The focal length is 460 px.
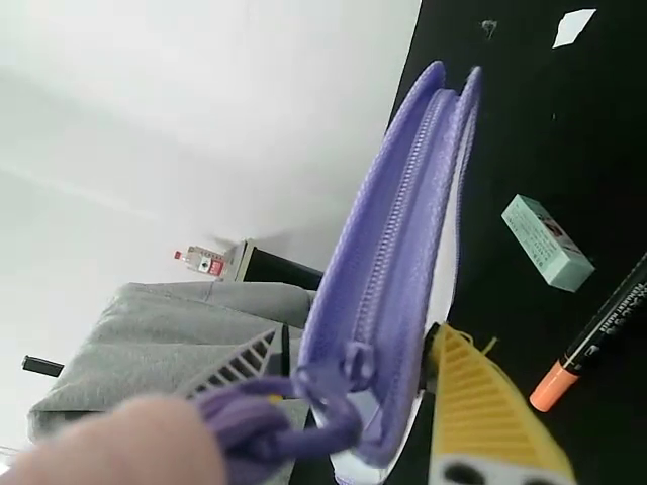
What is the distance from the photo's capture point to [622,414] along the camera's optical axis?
17.9cm

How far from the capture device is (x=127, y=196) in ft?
3.77

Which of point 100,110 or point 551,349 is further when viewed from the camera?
point 100,110

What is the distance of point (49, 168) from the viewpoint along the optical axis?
109.3 centimetres

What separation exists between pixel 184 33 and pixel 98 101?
0.27m

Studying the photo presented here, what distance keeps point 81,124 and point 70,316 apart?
1.893ft

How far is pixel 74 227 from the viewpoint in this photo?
46.78 inches

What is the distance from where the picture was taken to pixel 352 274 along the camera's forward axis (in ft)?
0.41

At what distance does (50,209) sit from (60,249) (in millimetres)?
117

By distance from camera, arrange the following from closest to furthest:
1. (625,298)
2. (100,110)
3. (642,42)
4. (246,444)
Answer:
(246,444), (625,298), (642,42), (100,110)

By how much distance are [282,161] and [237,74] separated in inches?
9.31

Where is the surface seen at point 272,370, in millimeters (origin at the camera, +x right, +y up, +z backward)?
(-9, -31, -107)

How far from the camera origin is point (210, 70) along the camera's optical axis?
90.5 cm

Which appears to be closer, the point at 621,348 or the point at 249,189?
the point at 621,348

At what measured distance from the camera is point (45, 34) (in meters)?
0.88

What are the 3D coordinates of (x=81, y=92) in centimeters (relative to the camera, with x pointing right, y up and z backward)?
(-48.7, 30.6, -97.1)

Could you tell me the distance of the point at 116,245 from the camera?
122.4 centimetres
